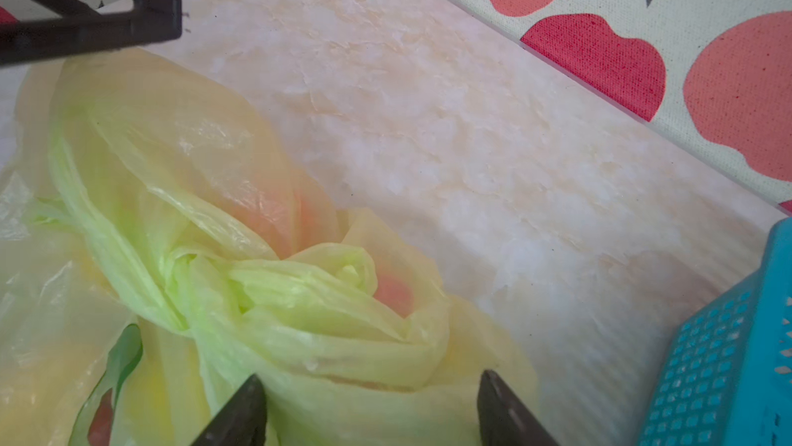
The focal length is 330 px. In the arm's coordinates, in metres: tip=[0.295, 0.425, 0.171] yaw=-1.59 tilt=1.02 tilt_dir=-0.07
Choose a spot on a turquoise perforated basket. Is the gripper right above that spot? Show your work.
Turquoise perforated basket: pixel (768, 380)
Spot straight below the gripper: (349, 405)
Error right in the image ≈ 0.192 m
Error up in the image ≈ 0.007 m
Image right, in the arm's axes = (cos(yaw), sin(yaw)) = (cos(-1.59), sin(-1.59)) = (-0.019, -1.000)
Image up, in the arm's axes = (-sin(yaw), cos(yaw)) = (1.000, -0.019)
Move = error right × image right + error up × image up = 0.192 × (-0.019, -1.000) + 0.007 × (1.000, -0.019) = (0.003, -0.192) m
Goal = tip + move = (0.295, 0.425) + (0.003, -0.192) = (0.298, 0.233) m
Length of the move = √(0.003² + (-0.192)²) = 0.192 m
Lined up (within 0.02 m)? 0.192 ≥ 0.02, so no
